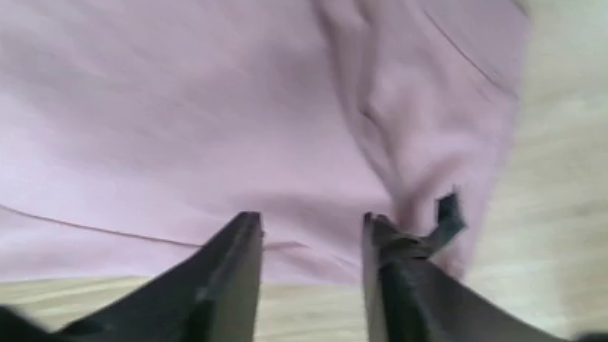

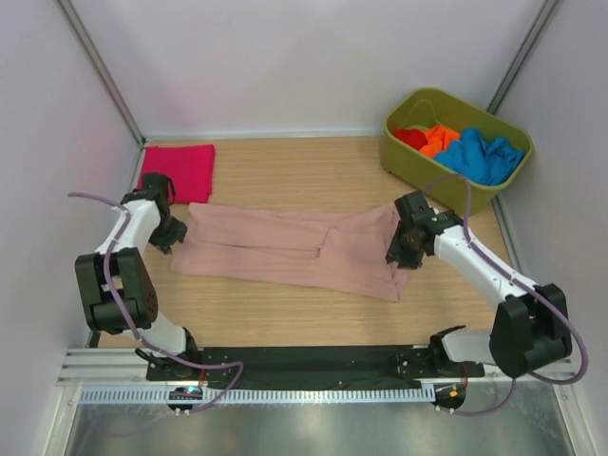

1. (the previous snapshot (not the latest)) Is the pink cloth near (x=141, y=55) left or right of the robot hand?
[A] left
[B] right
A
